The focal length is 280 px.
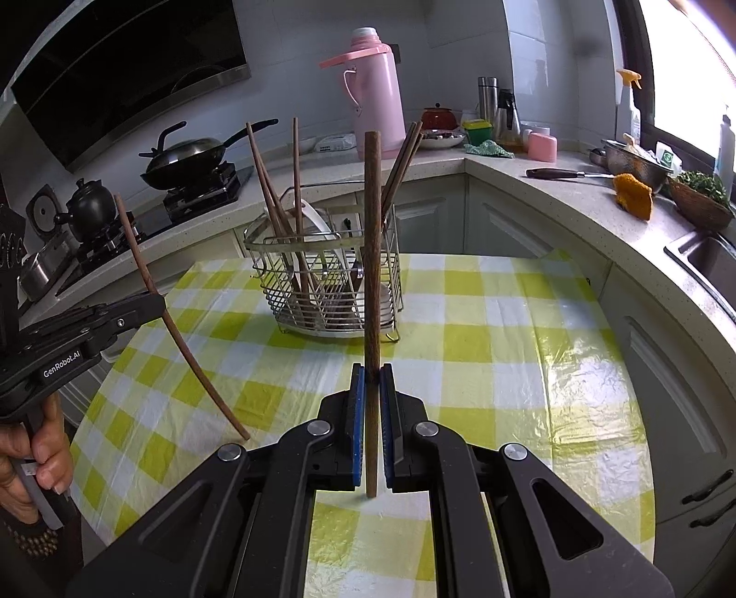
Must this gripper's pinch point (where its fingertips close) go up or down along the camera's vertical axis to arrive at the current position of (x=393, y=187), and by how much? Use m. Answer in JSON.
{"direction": "up", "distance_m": 0.156}

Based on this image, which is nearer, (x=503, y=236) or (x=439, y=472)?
(x=439, y=472)

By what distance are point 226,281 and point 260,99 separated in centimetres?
84.1

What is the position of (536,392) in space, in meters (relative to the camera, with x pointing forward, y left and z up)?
(0.258, -0.179, -0.095)

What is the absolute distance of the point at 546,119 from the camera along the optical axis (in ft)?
2.144

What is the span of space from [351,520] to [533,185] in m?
0.575

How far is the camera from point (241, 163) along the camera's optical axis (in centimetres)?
97.3

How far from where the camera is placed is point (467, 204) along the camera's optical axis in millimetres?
711

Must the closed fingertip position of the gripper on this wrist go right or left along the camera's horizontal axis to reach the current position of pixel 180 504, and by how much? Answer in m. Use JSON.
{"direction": "left", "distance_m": 0.046}

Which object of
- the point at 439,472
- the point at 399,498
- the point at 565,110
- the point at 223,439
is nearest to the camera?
the point at 439,472

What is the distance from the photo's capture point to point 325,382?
0.310 m

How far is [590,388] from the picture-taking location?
24.2 centimetres

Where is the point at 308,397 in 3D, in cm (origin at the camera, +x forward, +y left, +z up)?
(29.7, 6.8, -10.4)

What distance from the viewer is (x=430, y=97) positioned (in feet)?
3.240

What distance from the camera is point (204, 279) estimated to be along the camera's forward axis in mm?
531

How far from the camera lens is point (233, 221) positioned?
0.558 meters

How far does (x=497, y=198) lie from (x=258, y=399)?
62.5 cm

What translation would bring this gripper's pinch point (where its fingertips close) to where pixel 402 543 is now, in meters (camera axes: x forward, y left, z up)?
(0.042, -0.026, -0.162)

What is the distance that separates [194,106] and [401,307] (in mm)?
1147

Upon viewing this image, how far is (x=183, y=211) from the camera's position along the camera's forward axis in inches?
25.75

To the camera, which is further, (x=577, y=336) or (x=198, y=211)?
(x=198, y=211)

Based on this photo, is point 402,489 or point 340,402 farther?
point 340,402

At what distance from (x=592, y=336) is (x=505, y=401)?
0.171 metres

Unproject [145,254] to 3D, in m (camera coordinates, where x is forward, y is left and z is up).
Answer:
(0.522, 0.546, 0.121)

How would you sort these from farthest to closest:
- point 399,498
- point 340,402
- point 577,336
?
point 577,336
point 399,498
point 340,402

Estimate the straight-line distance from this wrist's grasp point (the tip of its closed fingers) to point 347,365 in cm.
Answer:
20.2

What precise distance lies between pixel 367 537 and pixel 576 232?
1.630 feet
